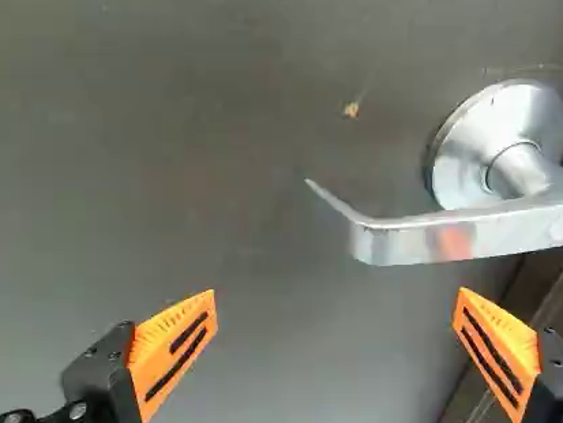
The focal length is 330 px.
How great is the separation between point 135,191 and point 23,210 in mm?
57

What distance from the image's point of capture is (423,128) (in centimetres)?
17.3

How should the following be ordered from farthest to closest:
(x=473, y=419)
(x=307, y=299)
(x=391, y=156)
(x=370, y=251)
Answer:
(x=473, y=419), (x=307, y=299), (x=391, y=156), (x=370, y=251)

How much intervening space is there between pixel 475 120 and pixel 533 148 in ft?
0.116

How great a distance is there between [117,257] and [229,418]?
0.232m

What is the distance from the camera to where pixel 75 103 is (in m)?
0.158

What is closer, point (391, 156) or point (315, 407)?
point (391, 156)

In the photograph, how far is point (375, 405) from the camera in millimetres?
362

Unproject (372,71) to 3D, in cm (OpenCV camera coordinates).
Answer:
(4.5, -6.8, 15.5)

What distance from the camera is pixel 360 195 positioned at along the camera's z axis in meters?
0.195

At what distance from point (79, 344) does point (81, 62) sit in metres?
0.198

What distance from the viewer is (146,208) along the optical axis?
0.190m

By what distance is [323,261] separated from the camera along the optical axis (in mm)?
223

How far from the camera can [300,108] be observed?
164 mm

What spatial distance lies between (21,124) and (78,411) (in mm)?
126

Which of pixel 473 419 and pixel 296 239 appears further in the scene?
pixel 473 419

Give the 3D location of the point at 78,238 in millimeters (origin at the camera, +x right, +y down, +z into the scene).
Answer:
(-112, 15, 199)

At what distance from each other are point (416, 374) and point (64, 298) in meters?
0.325

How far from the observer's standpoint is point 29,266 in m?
0.208

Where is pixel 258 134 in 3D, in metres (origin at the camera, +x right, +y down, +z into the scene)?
(-0.011, -0.039, 0.170)

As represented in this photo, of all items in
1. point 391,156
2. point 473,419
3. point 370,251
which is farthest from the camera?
point 473,419

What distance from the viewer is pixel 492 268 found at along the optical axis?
0.243m
